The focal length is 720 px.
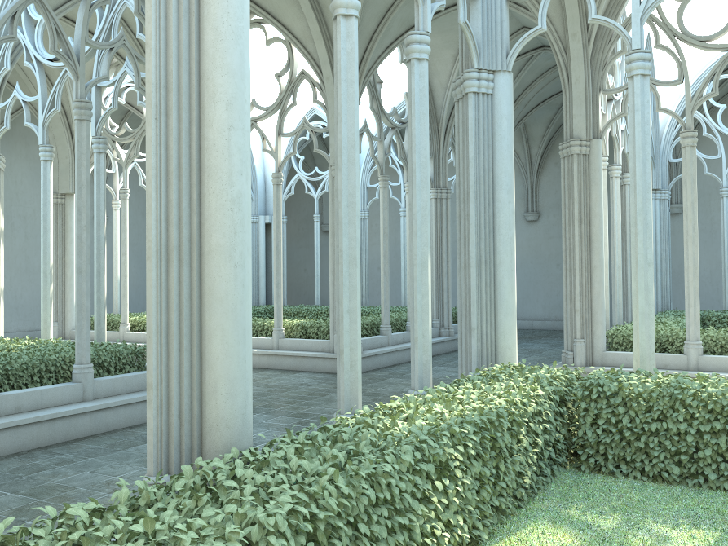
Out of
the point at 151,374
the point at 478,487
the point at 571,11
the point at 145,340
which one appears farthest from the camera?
the point at 145,340

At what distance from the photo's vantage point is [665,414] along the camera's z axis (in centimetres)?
618

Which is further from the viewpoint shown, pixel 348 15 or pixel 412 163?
pixel 412 163

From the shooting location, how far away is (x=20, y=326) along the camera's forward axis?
22027 mm

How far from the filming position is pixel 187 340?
3.83m

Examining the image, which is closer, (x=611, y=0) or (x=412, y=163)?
(x=412, y=163)

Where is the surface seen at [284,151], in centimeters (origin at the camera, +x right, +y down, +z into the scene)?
(-278, -429, 2533)

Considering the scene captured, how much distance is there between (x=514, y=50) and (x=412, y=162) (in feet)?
7.27

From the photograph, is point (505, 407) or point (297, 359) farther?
point (297, 359)

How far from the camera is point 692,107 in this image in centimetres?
1123

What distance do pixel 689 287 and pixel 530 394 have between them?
6.62 m

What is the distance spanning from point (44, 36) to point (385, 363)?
425 inches

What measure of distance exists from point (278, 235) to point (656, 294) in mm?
10173

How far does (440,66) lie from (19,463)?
523 inches

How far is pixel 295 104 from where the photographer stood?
1503 cm

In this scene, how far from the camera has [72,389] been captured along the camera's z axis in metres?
8.68

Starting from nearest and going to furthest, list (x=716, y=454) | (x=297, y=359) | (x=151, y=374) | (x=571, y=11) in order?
1. (x=151, y=374)
2. (x=716, y=454)
3. (x=571, y=11)
4. (x=297, y=359)

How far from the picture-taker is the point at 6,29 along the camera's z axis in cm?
1227

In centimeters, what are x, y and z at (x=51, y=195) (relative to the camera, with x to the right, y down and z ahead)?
(-513, -127, 1182)

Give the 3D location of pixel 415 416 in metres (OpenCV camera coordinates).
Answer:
(0.34, 0.95, 4.84)

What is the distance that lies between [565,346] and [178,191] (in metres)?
9.55

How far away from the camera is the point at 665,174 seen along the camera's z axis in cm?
1924

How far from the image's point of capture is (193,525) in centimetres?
268
